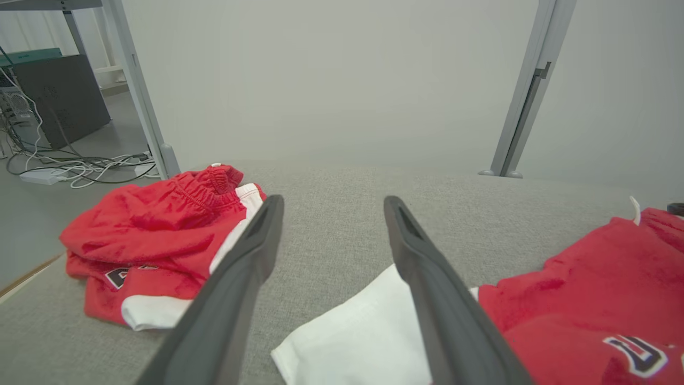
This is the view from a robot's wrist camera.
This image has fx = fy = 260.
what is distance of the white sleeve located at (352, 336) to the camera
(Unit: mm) 174 millimeters
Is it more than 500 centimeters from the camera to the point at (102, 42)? No
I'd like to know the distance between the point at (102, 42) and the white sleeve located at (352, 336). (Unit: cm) 364.6 centimeters
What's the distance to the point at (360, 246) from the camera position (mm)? 251 millimeters
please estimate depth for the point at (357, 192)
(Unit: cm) 34.2 centimeters
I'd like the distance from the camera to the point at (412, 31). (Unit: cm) 55.0 centimeters
